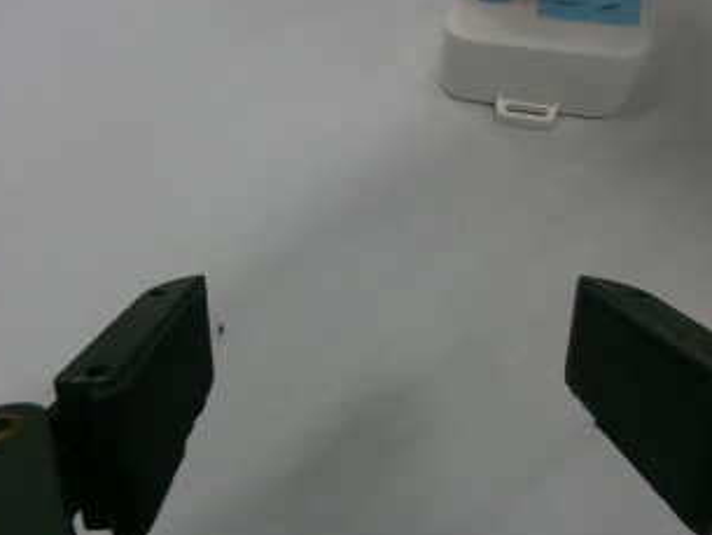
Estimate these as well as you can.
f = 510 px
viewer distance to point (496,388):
5.6 inches
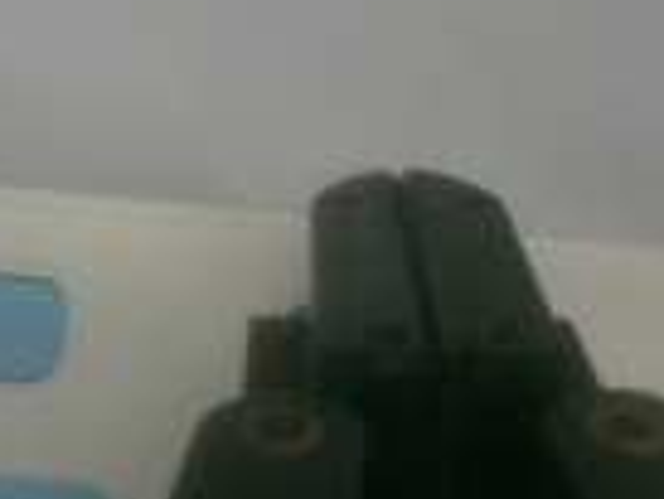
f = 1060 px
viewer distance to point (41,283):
4.6 inches
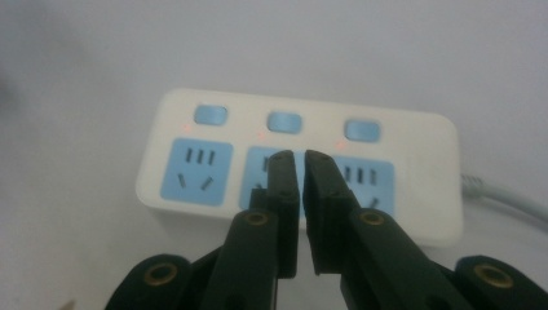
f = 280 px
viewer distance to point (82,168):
7.3 inches
